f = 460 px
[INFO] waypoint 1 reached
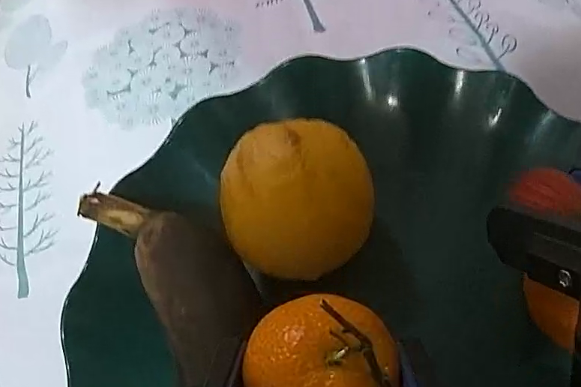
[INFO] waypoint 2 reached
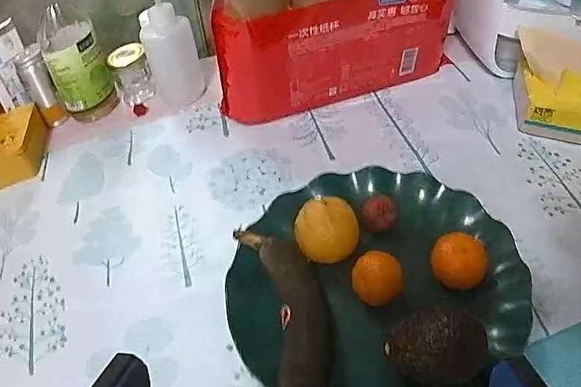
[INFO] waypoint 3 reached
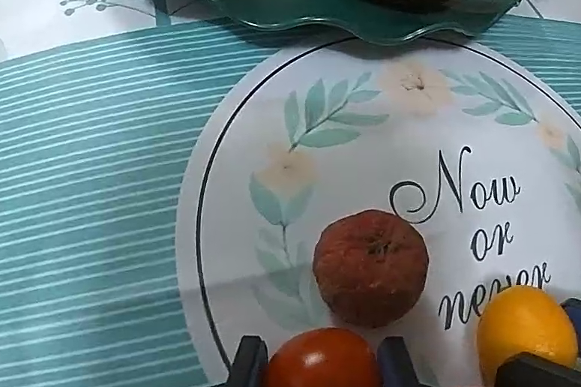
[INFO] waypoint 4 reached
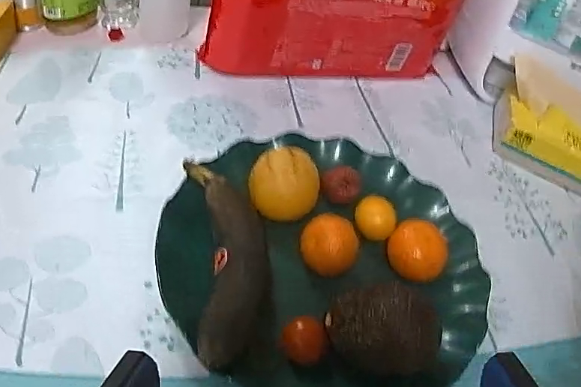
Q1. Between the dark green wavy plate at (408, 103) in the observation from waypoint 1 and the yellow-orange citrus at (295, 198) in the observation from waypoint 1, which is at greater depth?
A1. the dark green wavy plate

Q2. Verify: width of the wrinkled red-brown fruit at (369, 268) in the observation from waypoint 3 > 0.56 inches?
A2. yep

